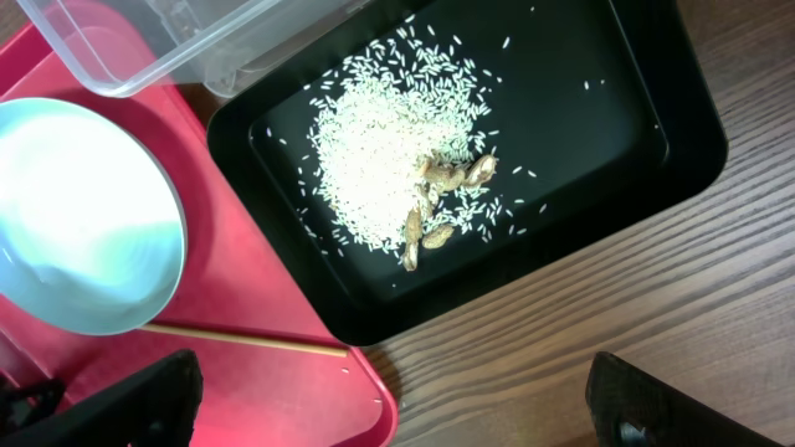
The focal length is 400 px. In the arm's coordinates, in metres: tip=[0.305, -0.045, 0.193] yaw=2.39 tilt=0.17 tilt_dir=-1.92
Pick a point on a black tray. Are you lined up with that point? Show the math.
Black tray: pixel (619, 142)
Going straight down, the gripper lands at: (414, 197)
Gap right in the image ≈ 0.136 m
Gap up in the image ≈ 0.039 m
Image right, in the arm's axes = (cos(yaw), sin(yaw)) = (cos(2.39), sin(2.39)) = (-0.731, 0.683)
Image up, in the arm's axes = (-sin(yaw), cos(yaw)) = (-0.683, -0.731)
Move = gap right × image right + gap up × image up = 0.136 × (-0.731, 0.683) + 0.039 × (-0.683, -0.731) = (-0.126, 0.064) m
Goal = tip + move = (0.305, -0.045) + (-0.126, 0.064) = (0.179, 0.019) m
Distance to move = √((-0.126)² + 0.064²) = 0.141 m
Lined up (within 0.02 m)? 0.141 ≥ 0.02, so no
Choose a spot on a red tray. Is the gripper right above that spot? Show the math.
Red tray: pixel (293, 399)
Going straight down, the gripper lands at: (414, 197)
Gap right in the image ≈ -0.103 m
Gap up in the image ≈ -0.186 m
Image right, in the arm's axes = (cos(yaw), sin(yaw)) = (cos(2.39), sin(2.39)) = (-0.731, 0.683)
Image up, in the arm's axes = (-sin(yaw), cos(yaw)) = (-0.683, -0.731)
Move = gap right × image right + gap up × image up = -0.103 × (-0.731, 0.683) + (-0.186) × (-0.683, -0.731) = (0.202, 0.066) m
Goal = tip + move = (0.305, -0.045) + (0.202, 0.066) = (0.507, 0.021) m
Distance to move = √(0.202² + 0.066²) = 0.213 m
Lined up (within 0.02 m)? 0.213 ≥ 0.02, so no
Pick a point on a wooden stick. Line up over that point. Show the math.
Wooden stick: pixel (263, 342)
Going straight down, the gripper lands at: (414, 197)
Gap right in the image ≈ -0.123 m
Gap up in the image ≈ -0.129 m
Image right, in the arm's axes = (cos(yaw), sin(yaw)) = (cos(2.39), sin(2.39)) = (-0.731, 0.683)
Image up, in the arm's axes = (-sin(yaw), cos(yaw)) = (-0.683, -0.731)
Move = gap right × image right + gap up × image up = -0.123 × (-0.731, 0.683) + (-0.129) × (-0.683, -0.731) = (0.178, 0.010) m
Goal = tip + move = (0.305, -0.045) + (0.178, 0.010) = (0.483, -0.035) m
Distance to move = √(0.178² + 0.010²) = 0.178 m
Lined up already (within 0.02 m)? 0.178 ≥ 0.02, so no
